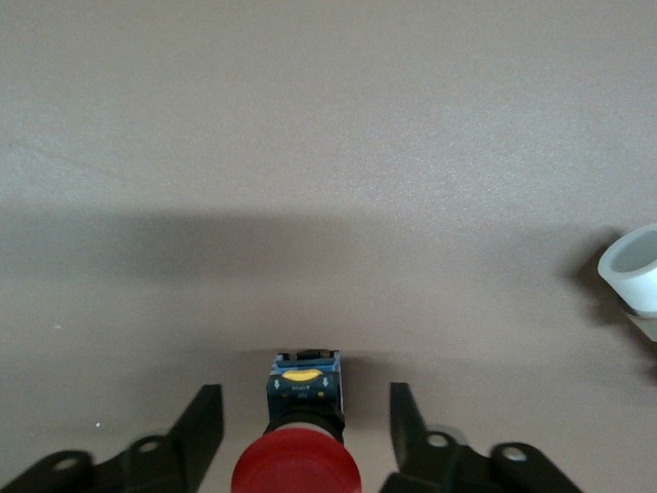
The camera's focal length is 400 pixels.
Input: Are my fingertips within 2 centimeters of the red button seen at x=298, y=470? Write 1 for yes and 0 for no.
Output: 0
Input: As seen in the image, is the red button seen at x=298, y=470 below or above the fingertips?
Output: below
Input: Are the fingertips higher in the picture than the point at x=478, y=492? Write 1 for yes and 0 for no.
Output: 1
